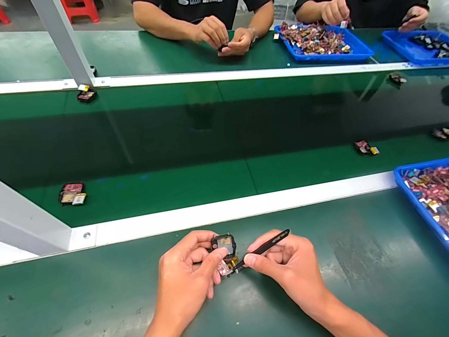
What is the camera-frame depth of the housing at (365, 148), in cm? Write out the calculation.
Opposite edges: (354, 141), (377, 154)
Actual span across the view ≈ 6.6 cm
Span in pixels = sqrt((377 - 354)^2 + (154 - 141)^2) = 26 px
Focal length ≈ 210 px
Distance from the camera = focal length * actual span / span in pixels = 210 * 6.6 / 26 = 53.3 cm
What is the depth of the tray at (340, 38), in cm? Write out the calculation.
Opposite edges: (274, 27), (373, 53)
Actual span across the view ≈ 40.1 cm
Span in pixels = sqrt((373 - 274)^2 + (53 - 27)^2) = 102 px
Distance from the camera = focal length * actual span / span in pixels = 210 * 40.1 / 102 = 82.6 cm
